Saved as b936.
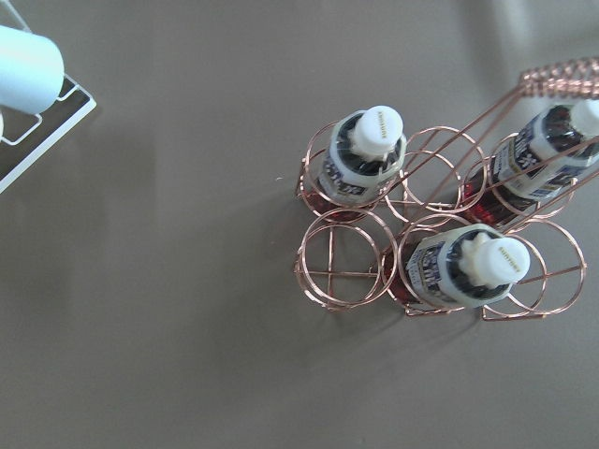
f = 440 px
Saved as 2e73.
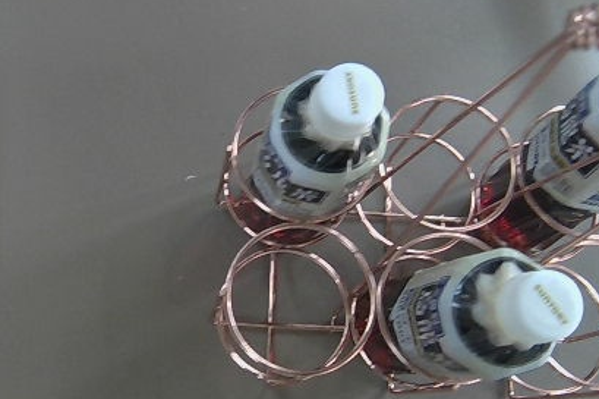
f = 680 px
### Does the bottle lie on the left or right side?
Right.

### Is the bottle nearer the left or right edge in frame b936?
Right.

